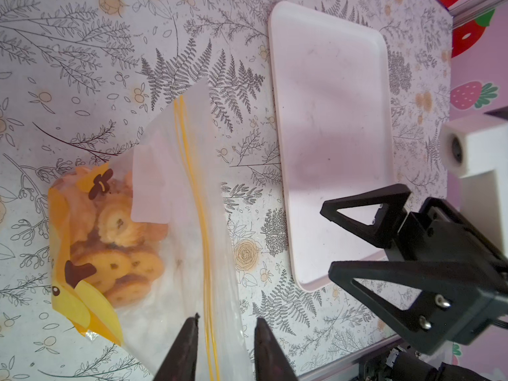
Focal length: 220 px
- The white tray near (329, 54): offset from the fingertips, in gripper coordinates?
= right by 16.1 centimeters, up by 12.3 centimeters and forward by 34.8 centimeters
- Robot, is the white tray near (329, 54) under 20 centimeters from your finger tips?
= no
